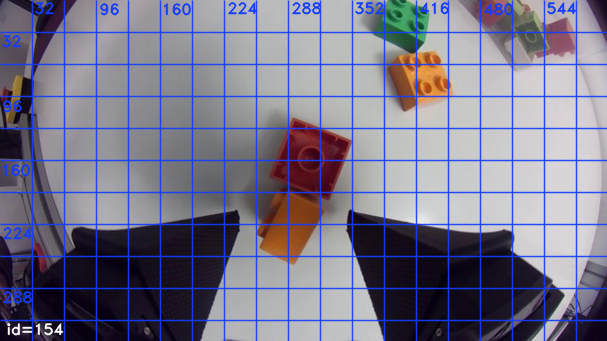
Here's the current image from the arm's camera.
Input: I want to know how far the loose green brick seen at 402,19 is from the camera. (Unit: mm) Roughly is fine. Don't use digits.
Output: One hundred six millimetres.
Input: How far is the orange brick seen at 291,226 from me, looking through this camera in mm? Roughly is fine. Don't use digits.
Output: Ninety-eight millimetres.
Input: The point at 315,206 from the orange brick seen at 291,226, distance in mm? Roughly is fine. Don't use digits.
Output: Fourteen millimetres.
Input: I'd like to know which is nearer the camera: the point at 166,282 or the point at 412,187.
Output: The point at 166,282.
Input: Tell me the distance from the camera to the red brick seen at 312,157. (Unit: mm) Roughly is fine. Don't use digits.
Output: One hundred twelve millimetres.
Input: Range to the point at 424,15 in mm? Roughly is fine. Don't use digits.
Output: One hundred two millimetres.
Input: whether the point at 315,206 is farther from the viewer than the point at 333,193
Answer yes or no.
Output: No.
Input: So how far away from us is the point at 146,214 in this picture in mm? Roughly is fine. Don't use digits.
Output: One hundred thirty-two millimetres.
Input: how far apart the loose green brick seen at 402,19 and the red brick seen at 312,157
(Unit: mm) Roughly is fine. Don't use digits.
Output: One hundred seven millimetres.
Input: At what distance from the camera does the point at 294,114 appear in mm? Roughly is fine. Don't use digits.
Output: One hundred twenty-eight millimetres.
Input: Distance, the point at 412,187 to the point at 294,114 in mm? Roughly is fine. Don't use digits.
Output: Eighty-seven millimetres.
